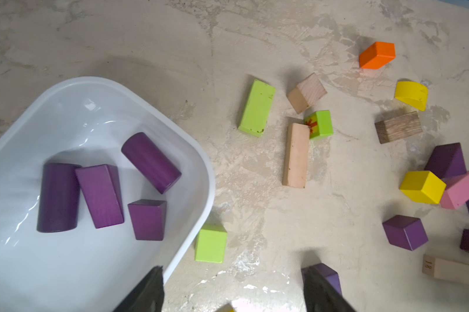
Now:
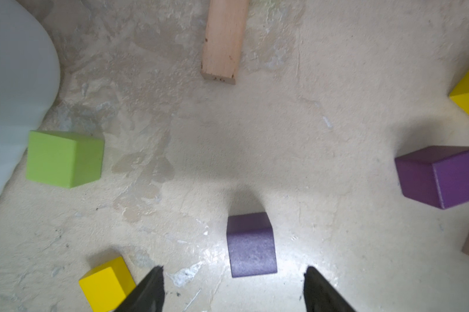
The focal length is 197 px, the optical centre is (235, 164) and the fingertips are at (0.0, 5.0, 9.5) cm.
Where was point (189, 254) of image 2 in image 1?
[278, 300]
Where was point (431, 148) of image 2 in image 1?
[398, 216]
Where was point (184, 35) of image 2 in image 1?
[270, 162]
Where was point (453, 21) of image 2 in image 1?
[394, 154]
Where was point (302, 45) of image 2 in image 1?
[331, 166]
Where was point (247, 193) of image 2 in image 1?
[310, 252]
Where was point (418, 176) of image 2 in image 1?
[397, 234]
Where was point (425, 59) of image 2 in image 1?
[386, 172]
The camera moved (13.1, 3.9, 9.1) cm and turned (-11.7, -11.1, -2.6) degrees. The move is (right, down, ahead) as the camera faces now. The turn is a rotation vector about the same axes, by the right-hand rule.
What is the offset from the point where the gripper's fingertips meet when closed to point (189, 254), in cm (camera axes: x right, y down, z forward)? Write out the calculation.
In image 1: (278, 300)
Lens distortion: small
With the camera's turn undone = (278, 300) rotated by (11.7, 11.1, 2.6) degrees = (308, 255)
Shift in x = 308 − 189 = 119 px
Pixels from centre = 308 − 235 = 73 px
Depth = (focal length × move right − pixels from centre × move ahead) / shift = (197 × 13.1 − 73 × 9.1) / 119 = (2580.7 − 664.3) / 119 = 1916.4 / 119 = 16.1 cm
Right of the camera ≈ -3.7 cm
Down from the camera ≈ 6.9 cm
From the fingertips = (right, down, depth) − fingertips = (-3.7, 6.9, 16.1) − (0.0, 5.0, 9.5) = (-3.7, 1.9, 6.6) cm
Would closing now pinch that exact spot? no
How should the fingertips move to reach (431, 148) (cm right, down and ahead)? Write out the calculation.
In image 1: (398, 216)
Lens distortion: small, but non-square pixels can throw off triangulation
Depth ≈ 13.8 cm
Right of the camera ≈ 13.9 cm
Down from the camera ≈ -1.0 cm
From the fingertips = (right, down, depth) − fingertips = (13.9, -1.0, 13.8) − (0.0, 5.0, 9.5) = (13.9, -6.0, 4.3) cm
Would closing now pinch that exact spot? no
